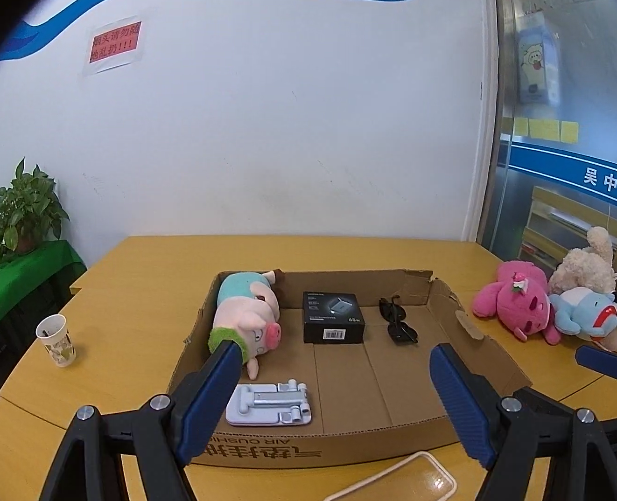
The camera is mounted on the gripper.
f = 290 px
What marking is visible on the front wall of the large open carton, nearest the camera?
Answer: The front wall bears dark printed lettering that appears upside down, including the words "AIR CUSHION".
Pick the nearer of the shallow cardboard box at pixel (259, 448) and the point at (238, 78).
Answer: shallow cardboard box at pixel (259, 448)
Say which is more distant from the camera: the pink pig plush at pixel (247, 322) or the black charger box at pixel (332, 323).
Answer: black charger box
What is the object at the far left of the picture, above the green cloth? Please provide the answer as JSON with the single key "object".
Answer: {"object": "leafy green plant"}
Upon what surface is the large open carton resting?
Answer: A yellow wooden tabletop
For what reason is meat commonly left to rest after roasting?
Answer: Resting allows the juices to redistribute, so that less liquid is lost when the meat is carved.
